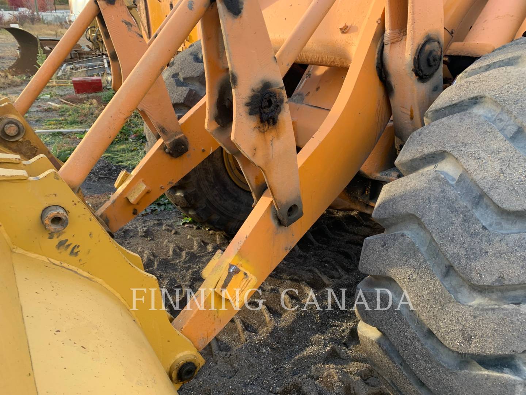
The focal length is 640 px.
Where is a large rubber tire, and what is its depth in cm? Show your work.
Location: (212, 172)
Edges: (177, 55), (220, 229)
Apparent span = √((220 - 177)² + (229 - 55)²) = 179 px
Real span ≈ 125.0 cm
Distance = focal length · real span / apparent span = 640 · 125.0 / 179 = 446.9 cm
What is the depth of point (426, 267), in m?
2.520
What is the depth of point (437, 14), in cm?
292.1
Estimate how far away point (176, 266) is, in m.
4.587
